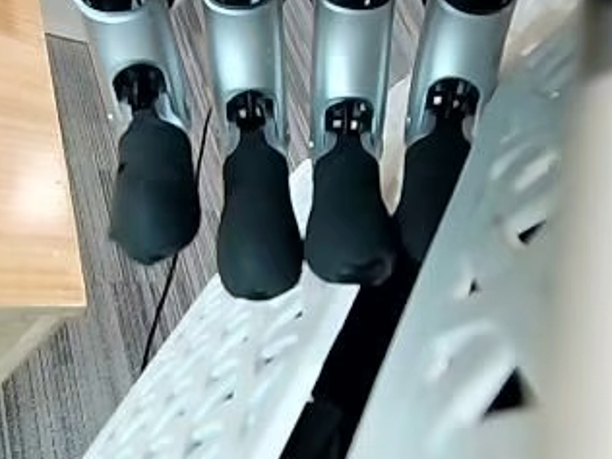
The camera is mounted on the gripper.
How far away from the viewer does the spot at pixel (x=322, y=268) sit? 10.0 cm
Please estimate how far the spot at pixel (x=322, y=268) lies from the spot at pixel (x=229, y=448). 4.0 cm
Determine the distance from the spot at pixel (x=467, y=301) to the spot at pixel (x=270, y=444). 4.5 cm
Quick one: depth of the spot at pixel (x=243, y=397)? 12.6 cm
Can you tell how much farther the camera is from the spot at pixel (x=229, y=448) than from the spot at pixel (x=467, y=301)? 3.8 cm
